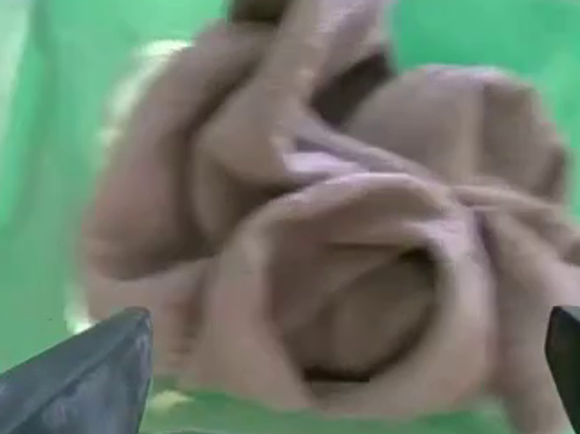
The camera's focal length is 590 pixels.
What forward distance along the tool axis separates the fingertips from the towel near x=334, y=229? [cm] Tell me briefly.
6.3 cm.

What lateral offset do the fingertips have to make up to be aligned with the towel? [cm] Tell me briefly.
Around 0.4 cm to the left.

